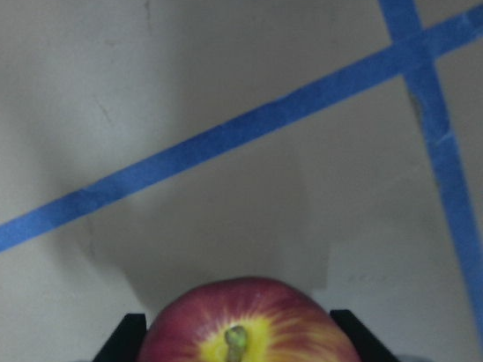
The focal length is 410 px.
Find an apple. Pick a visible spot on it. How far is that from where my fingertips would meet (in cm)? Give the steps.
Where the fingertips would meet: at (235, 325), depth: about 16.0 cm
Apple: at (247, 331), depth: about 11.7 cm
Forward = object depth - fingertip depth = 11.7 - 16.0 = -4.3 cm
Right of the fingertips: about 0.0 cm
Down from the fingertips: about -1.4 cm
Total distance = sqrt(forward^2 + right^2 + down^2) = sqrt((-4.3)^2 + 0.0^2 + (-1.4)^2) = 4.5 cm
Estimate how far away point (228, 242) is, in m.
0.155
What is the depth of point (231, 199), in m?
0.150
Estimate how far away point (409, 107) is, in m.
0.138
